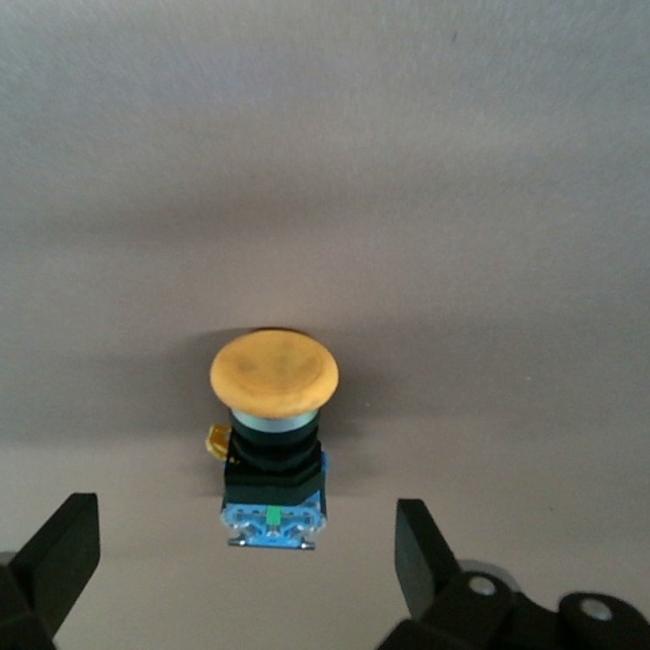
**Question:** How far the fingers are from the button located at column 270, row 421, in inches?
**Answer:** The gap is 1.5 in.

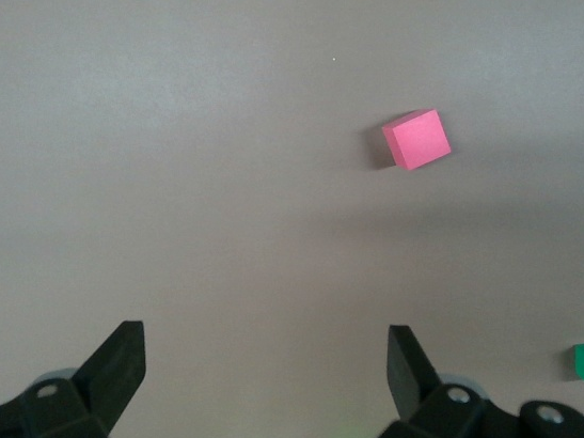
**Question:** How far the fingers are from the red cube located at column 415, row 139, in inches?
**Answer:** The gap is 16.3 in.

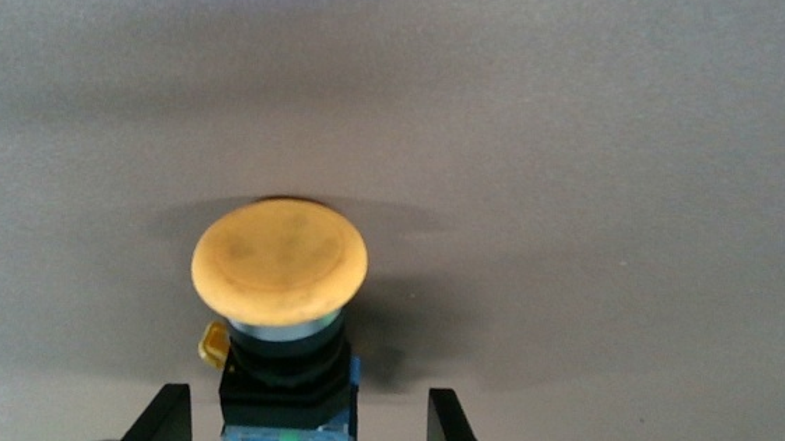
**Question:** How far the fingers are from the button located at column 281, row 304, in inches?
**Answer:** The gap is 2.9 in.

